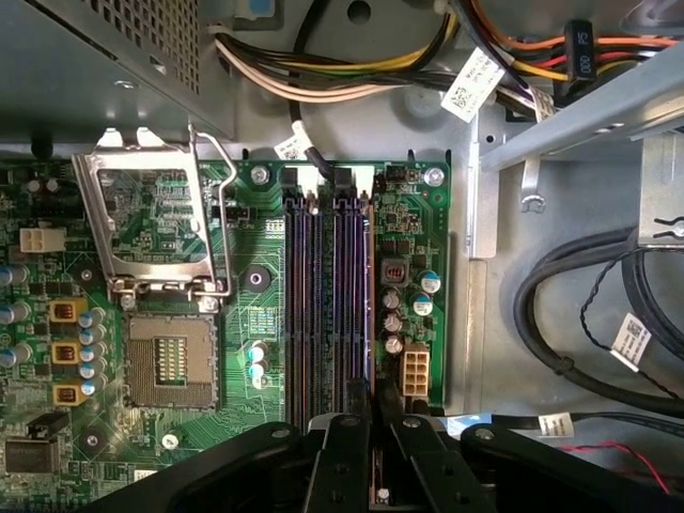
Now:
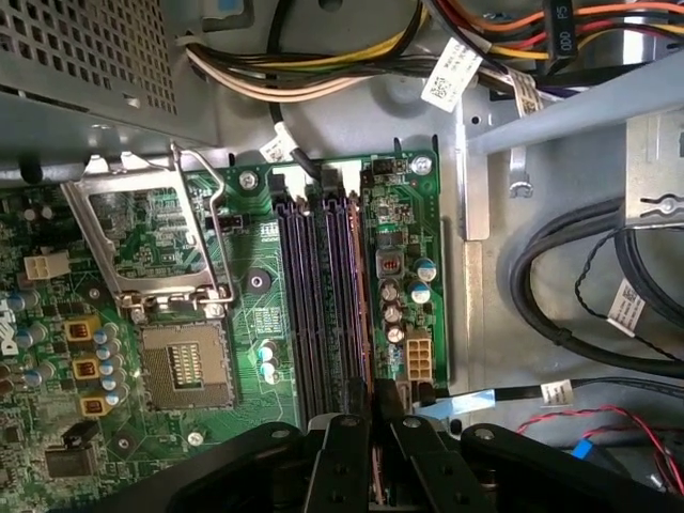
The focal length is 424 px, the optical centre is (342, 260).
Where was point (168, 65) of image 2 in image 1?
[197, 47]
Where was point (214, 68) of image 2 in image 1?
[240, 61]
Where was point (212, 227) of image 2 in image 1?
[218, 216]
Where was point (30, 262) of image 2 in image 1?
[26, 233]
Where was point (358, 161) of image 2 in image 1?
[371, 167]
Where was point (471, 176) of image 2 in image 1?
[482, 193]
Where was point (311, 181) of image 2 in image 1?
[323, 181]
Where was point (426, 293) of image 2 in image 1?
[429, 305]
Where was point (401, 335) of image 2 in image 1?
[399, 346]
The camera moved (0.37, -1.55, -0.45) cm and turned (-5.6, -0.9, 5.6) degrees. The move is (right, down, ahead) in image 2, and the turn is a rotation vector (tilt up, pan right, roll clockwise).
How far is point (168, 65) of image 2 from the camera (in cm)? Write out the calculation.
Match in image 1: (197, 47)
Lens distortion: small
With the camera's turn undone = (197, 47) rotated by (5.6, 0.9, -5.6) degrees = (174, 10)
Shift in y = 10 - 65 = -55 px
Pixels from centre = 10 - 260 = -250 px
Depth = (focal length * move down - pixels from centre * move ahead) / shift = (424 * (-1.55) - (-250) * (-0.45)) / (-55) = (-657.2 - 112.5) / (-55) = -769.7 / (-55) = 14.0 cm
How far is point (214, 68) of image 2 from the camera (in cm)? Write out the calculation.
Match in image 1: (240, 61)
Lens distortion: small
With the camera's turn undone = (240, 61) rotated by (5.6, 0.9, -5.6) degrees = (220, 20)
Shift in y = 20 - 68 = -48 px
Pixels from centre = 20 - 260 = -240 px
Depth = (focal length * move down - pixels from centre * move ahead) / shift = (424 * (-1.55) - (-240) * (-0.45)) / (-48) = (-657.2 - 108) / (-48) = -765.2 / (-48) = 15.9 cm
